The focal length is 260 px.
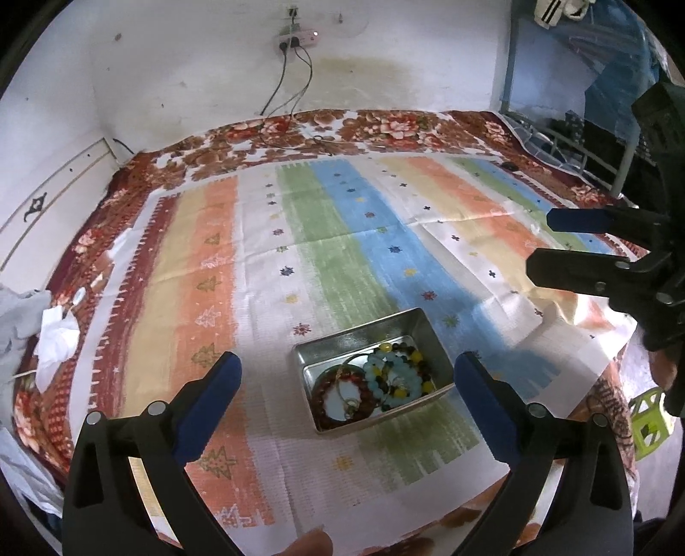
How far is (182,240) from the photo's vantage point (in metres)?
0.485

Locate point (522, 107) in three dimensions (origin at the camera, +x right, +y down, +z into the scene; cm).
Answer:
(109.4, -109.1, 109.0)

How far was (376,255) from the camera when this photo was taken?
45.0cm

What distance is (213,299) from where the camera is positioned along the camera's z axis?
371 millimetres

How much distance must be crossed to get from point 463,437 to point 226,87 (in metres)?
1.351

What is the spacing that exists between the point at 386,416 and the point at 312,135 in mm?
1027

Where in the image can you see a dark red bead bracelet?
(326, 395)

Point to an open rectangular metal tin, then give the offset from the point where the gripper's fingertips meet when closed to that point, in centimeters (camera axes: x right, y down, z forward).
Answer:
(433, 342), offset (9.0, 2.8, 13.0)

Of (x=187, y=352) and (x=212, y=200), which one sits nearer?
(x=187, y=352)

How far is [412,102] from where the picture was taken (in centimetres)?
108.4

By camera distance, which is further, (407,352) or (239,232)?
(239,232)

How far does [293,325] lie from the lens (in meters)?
0.345

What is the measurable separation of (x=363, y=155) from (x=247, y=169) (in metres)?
0.386

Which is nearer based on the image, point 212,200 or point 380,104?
point 212,200

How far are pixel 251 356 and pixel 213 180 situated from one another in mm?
631

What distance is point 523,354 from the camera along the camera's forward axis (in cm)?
25.4

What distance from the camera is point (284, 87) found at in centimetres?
91.0

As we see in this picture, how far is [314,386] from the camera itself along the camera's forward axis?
280 mm

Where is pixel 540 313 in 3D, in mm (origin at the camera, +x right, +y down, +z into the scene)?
(299, 49, 326)
